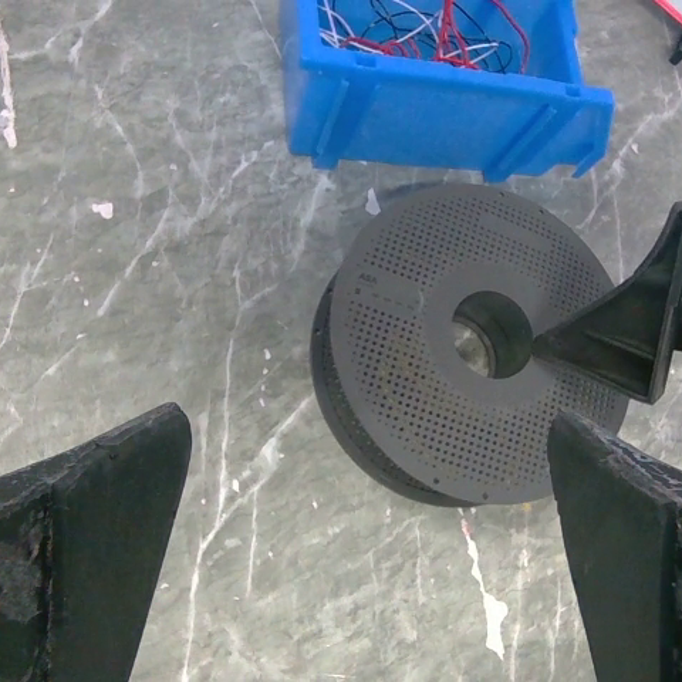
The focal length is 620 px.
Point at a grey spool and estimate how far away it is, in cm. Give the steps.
Location: (466, 256)
Edges: (473, 186), (473, 503)
Size in the image = 503 - 186 = 317 px
Real size: about 19.6 cm
Distance from the camera = focal length * real size / size in the image = 620 * 19.6 / 317 = 38.3 cm
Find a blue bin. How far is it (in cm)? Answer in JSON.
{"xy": [391, 110], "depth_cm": 38.7}
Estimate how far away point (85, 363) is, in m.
0.35
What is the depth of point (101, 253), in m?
0.38
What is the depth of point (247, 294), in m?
0.40
